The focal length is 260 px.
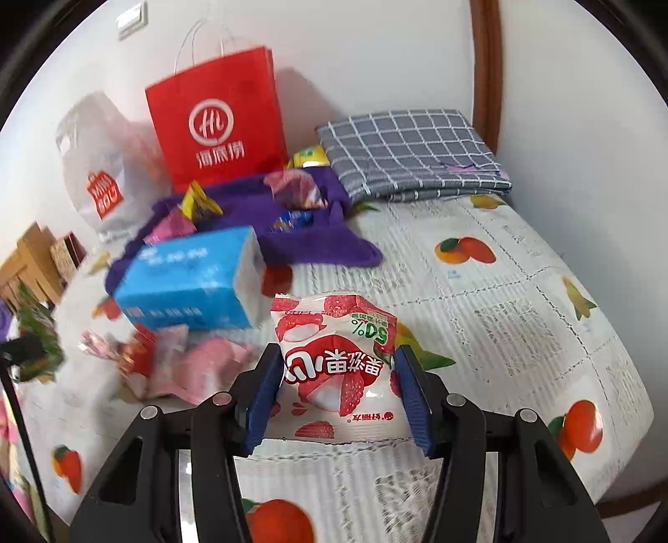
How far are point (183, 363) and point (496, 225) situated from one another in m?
0.418

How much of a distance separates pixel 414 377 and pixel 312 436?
0.047 meters

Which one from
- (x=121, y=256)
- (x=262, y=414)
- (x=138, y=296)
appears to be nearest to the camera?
(x=262, y=414)

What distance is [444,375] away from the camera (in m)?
0.180

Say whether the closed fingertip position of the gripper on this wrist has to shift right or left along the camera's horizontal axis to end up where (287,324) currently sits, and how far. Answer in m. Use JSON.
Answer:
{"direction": "left", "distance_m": 0.025}

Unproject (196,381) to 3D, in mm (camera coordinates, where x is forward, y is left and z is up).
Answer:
(167, 110, -75)

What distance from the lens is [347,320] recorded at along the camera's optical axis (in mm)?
114

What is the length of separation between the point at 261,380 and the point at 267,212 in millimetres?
330

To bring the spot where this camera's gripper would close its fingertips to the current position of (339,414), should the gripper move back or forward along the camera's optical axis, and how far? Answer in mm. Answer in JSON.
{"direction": "back", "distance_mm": 35}

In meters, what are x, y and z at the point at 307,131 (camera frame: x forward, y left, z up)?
(0.476, 0.068, 0.326)

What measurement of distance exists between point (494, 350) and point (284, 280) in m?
0.219

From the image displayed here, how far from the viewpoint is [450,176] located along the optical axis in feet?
1.223

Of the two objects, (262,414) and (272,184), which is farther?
(272,184)

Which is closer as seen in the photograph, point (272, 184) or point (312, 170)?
point (272, 184)

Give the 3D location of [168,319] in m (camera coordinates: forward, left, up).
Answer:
(0.215, 0.169, -0.035)

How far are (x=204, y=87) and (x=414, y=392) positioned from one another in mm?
482

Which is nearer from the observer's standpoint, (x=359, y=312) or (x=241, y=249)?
(x=359, y=312)

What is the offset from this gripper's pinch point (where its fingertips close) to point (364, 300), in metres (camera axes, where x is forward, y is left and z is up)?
(0.001, -0.012, 0.028)

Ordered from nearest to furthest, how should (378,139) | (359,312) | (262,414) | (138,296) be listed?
(262,414)
(359,312)
(138,296)
(378,139)

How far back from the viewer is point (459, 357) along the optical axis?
0.622 ft

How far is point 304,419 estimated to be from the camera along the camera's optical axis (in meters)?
0.094

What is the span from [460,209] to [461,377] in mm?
276

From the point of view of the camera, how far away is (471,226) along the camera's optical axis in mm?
322

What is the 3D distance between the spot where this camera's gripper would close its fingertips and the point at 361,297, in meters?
0.032

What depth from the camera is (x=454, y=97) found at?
1.445 feet

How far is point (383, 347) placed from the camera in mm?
110

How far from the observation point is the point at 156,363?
181mm
